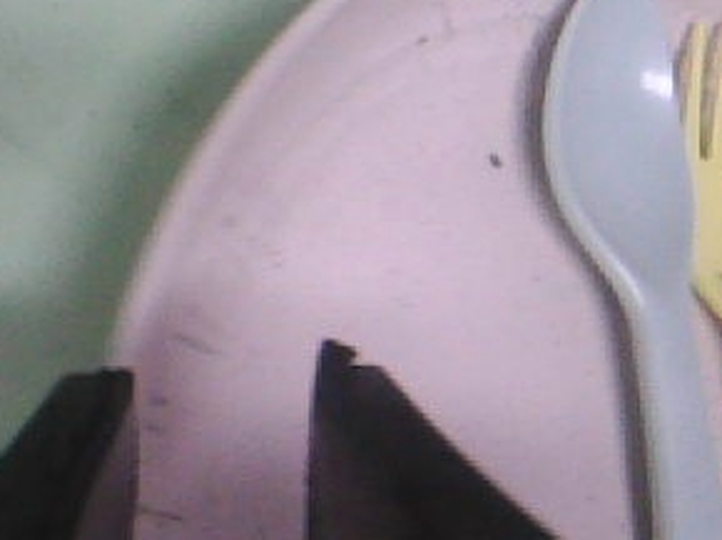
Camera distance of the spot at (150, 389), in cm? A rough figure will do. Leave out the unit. 17
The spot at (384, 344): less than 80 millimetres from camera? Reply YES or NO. NO
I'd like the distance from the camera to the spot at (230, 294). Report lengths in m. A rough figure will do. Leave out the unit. 0.18
